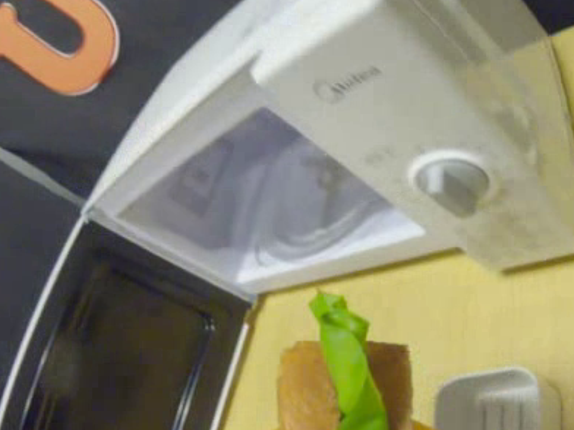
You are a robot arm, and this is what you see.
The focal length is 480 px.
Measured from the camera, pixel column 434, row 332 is 0.36 meters away.
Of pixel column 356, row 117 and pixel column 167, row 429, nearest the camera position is pixel column 356, row 117.
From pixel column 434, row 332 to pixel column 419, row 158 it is 0.19 meters.
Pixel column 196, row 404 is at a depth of 0.48 meters.
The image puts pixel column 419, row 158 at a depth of 0.24 meters.
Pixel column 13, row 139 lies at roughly 0.97 meters from the camera.
